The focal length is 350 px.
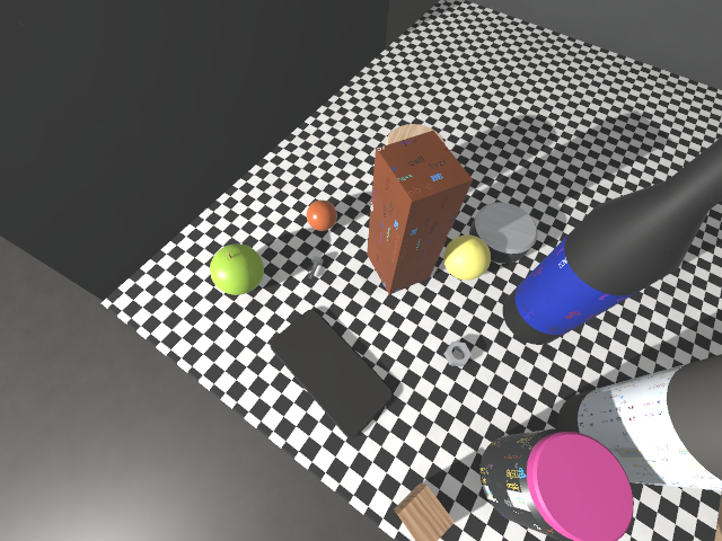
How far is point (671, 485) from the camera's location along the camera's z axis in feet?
0.945

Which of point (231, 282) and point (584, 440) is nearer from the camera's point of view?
point (584, 440)

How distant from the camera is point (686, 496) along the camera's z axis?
1.201ft

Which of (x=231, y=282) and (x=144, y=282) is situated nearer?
(x=231, y=282)

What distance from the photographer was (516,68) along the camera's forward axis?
2.313 feet

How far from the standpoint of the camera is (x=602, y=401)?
333mm

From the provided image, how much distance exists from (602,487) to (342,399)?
241mm

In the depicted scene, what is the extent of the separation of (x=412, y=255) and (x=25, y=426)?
1301 millimetres

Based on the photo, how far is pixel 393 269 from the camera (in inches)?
16.08

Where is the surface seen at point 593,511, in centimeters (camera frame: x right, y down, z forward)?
(16.9, 17.4, 25.5)

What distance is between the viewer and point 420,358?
42.6 cm

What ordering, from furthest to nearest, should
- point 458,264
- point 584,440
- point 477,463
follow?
point 458,264
point 477,463
point 584,440

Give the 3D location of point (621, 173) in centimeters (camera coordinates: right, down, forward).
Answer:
(42.6, -16.0, 57.9)

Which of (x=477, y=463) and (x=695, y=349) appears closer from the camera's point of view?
(x=477, y=463)

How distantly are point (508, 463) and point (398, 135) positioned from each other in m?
0.373

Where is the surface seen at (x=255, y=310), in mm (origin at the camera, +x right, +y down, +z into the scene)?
(-134, 51, 449)

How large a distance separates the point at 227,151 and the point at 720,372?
777 mm

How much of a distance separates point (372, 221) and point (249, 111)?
47.7cm

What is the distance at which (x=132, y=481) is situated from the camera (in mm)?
968

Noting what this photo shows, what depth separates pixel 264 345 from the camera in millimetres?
428

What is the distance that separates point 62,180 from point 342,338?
45.0 cm

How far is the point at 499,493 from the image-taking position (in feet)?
1.052

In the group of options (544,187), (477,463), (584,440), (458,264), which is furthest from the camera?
(544,187)
